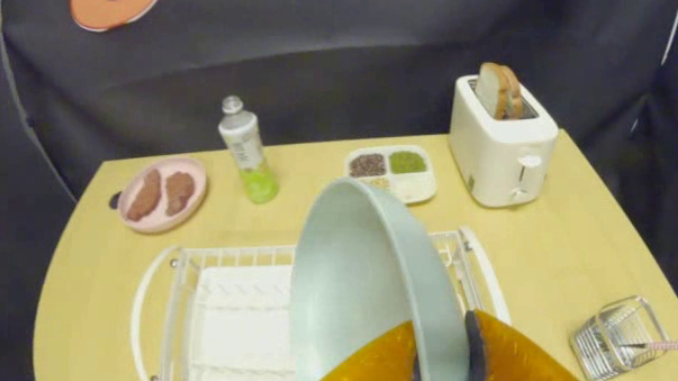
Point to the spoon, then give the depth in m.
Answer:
[676, 345], 0.214 m

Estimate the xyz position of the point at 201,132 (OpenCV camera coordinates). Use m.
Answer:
(-0.351, -0.156, 0.847)

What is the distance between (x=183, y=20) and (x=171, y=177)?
0.382m

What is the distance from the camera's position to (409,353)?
0.365 ft

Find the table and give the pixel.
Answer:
[552,257]

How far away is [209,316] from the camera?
48.5cm

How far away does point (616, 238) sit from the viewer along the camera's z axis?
1.536 ft

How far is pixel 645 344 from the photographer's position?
253 mm

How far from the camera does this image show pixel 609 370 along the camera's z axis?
0.923 ft

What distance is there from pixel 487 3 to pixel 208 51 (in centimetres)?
60.5

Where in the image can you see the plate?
(355, 280)

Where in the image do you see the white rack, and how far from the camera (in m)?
(226, 319), 0.478 m

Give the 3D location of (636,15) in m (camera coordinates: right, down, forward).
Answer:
(0.683, -0.507, 0.553)

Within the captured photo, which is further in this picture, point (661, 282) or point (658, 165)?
point (658, 165)

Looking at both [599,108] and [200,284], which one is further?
[599,108]

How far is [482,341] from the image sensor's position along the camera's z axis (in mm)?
110

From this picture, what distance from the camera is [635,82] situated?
69.0 centimetres

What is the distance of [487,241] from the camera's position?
1.732 ft

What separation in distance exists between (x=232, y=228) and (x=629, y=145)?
109.3 cm

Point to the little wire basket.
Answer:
(614, 338)

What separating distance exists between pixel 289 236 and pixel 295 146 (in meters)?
0.285

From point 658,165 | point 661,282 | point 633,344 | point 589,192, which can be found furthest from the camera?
point 658,165
